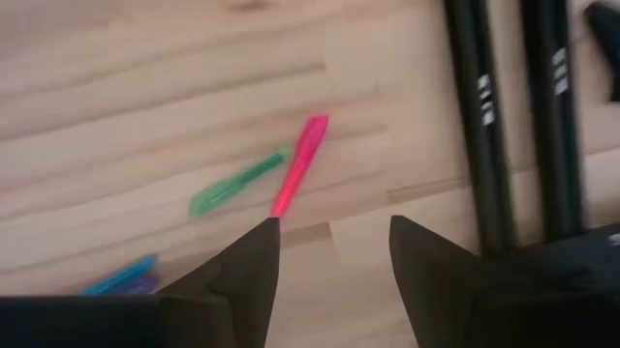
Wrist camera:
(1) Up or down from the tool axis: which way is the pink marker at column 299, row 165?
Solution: Move the gripper down.
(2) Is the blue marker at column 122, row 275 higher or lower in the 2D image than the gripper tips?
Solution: The blue marker at column 122, row 275 is lower in the 2D image.
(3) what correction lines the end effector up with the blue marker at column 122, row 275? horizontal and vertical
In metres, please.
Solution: Just 0.156 meters left and 0.104 meters down.
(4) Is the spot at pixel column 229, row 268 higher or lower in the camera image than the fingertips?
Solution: In the camera image, the spot at pixel column 229, row 268 appears lower than the fingertips.
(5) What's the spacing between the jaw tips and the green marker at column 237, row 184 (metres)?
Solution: That's about 0.152 meters.
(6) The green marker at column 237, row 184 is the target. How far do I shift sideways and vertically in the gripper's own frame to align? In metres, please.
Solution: It's 0.065 meters left and 0.036 meters down.
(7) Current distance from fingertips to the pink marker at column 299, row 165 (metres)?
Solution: About 0.135 meters from the pink marker at column 299, row 165.
